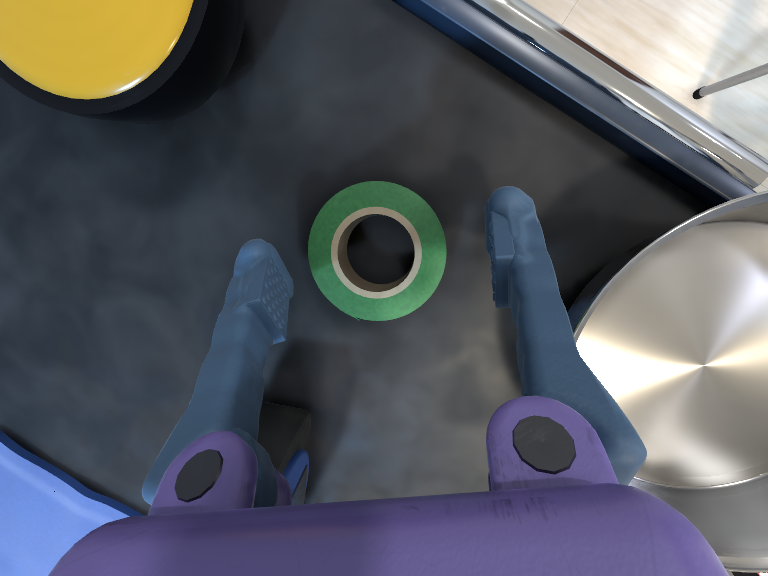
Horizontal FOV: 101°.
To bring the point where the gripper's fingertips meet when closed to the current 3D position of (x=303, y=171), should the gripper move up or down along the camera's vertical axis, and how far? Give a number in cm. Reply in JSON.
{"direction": "up", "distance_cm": 3.9}

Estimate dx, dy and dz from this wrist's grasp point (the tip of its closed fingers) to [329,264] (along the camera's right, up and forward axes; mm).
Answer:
(-23, -8, 10)

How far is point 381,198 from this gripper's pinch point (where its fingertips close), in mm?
20

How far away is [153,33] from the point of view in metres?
0.105

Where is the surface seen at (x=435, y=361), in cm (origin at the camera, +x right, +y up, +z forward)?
(2.7, -3.9, 16.8)

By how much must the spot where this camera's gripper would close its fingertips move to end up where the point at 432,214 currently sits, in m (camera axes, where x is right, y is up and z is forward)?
(0.022, 0.013, 0.000)

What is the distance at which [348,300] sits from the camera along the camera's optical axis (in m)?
0.147

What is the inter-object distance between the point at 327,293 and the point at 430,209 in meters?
0.060

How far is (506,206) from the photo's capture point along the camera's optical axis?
0.110 metres

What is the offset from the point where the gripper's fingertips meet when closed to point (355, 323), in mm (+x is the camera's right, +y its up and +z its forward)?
(-14, -37, 34)

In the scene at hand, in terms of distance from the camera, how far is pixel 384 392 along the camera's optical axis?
0.573ft

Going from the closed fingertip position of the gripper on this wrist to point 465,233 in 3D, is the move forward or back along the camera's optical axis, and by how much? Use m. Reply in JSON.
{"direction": "forward", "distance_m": 0.019}

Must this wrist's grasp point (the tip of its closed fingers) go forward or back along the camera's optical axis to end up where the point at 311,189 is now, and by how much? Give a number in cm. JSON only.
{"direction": "forward", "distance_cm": 2.3}

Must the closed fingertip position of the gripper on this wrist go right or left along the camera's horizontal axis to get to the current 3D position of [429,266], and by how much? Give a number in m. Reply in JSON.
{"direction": "right", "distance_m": 0.022}

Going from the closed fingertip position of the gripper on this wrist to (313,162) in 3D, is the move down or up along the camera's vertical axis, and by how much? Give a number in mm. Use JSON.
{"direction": "up", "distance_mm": 43}

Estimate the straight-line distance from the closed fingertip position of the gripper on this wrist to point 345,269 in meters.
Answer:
0.025

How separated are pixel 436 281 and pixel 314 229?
0.059 meters

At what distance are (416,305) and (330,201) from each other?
0.196ft

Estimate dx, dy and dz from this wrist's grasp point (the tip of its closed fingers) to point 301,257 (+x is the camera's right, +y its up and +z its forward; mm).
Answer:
(-41, -2, 30)

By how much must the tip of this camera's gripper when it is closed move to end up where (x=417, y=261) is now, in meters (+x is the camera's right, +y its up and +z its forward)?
(0.016, -0.007, 0.005)
